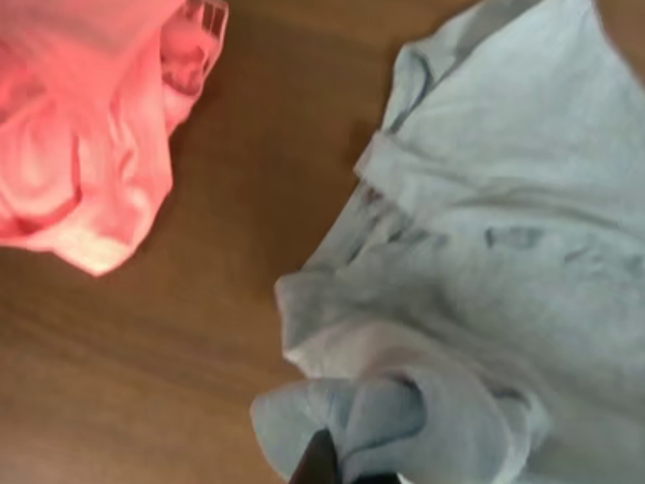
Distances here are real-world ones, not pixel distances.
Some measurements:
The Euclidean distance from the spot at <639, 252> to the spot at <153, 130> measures 323 mm.
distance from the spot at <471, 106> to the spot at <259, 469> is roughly 270 mm
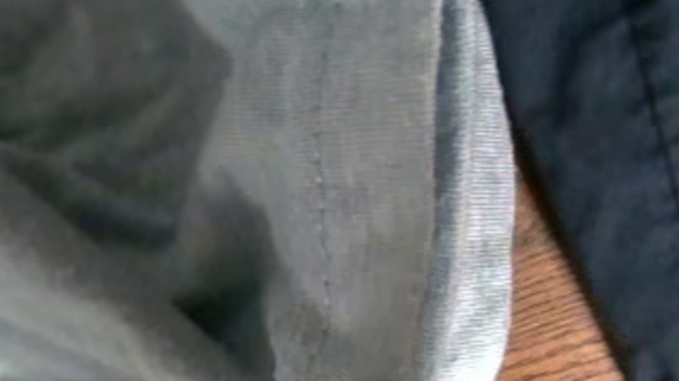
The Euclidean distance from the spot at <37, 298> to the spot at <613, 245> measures 93 mm.
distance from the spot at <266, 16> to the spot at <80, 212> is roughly 46 mm
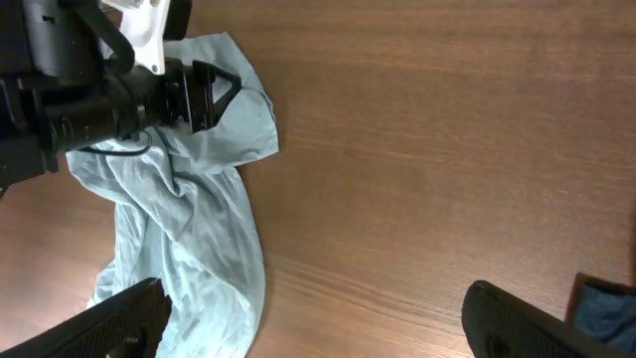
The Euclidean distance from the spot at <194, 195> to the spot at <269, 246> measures 121 mm.
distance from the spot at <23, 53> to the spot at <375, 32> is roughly 306 mm
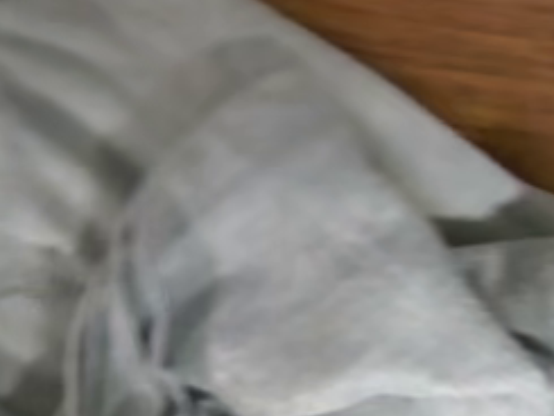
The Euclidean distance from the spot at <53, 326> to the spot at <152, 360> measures 43 mm.
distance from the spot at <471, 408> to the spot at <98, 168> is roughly 106 mm
